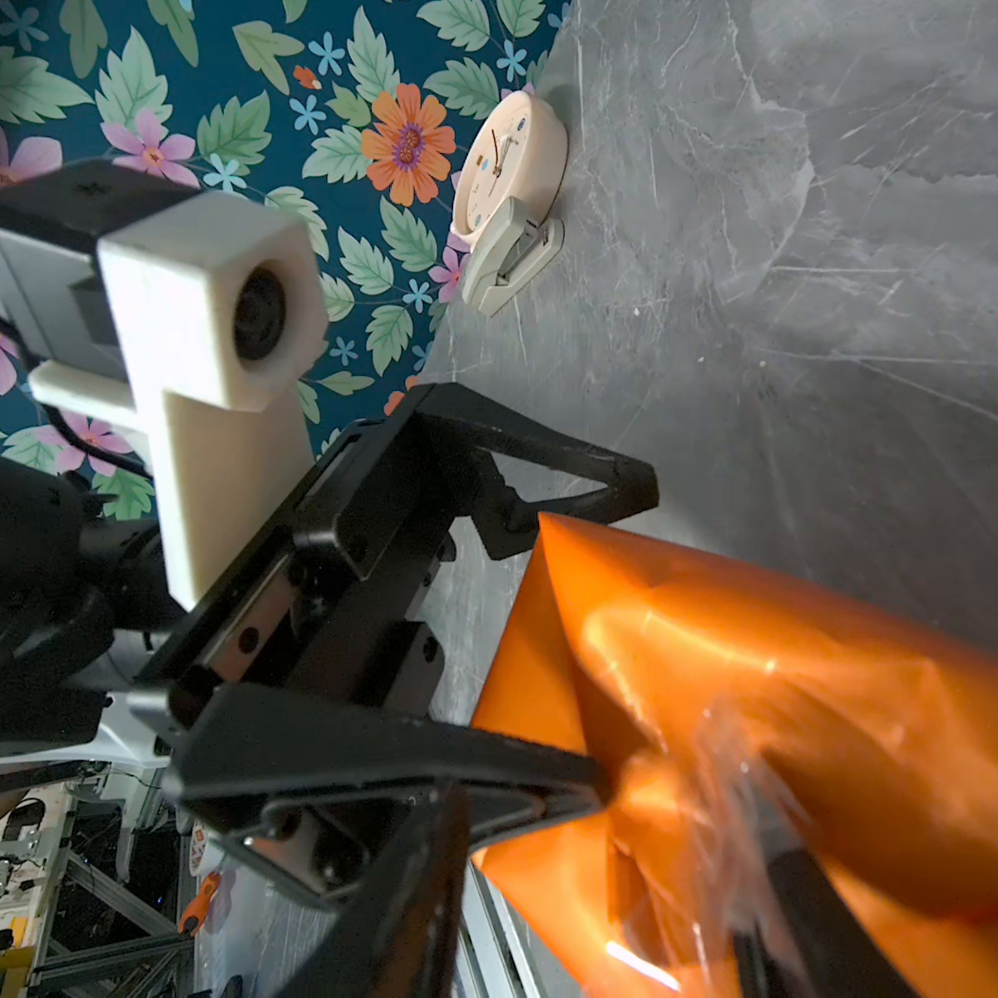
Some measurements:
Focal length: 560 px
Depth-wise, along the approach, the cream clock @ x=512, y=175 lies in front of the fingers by 17 in.
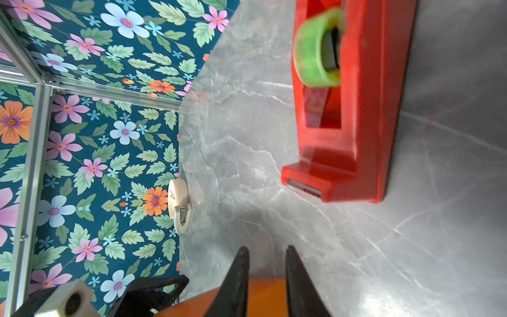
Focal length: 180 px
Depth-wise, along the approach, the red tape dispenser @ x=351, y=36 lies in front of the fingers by 2 in.
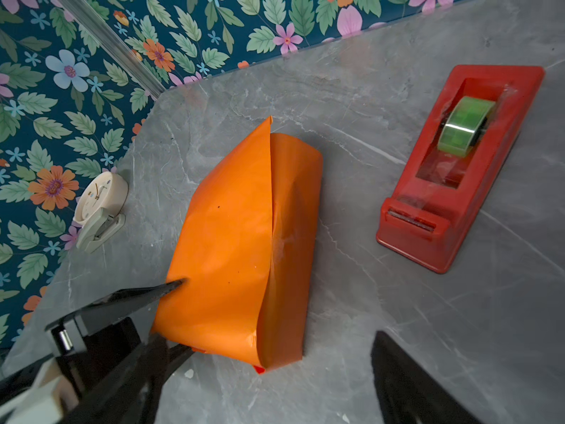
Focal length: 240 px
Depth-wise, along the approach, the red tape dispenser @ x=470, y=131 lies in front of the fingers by 5 in.
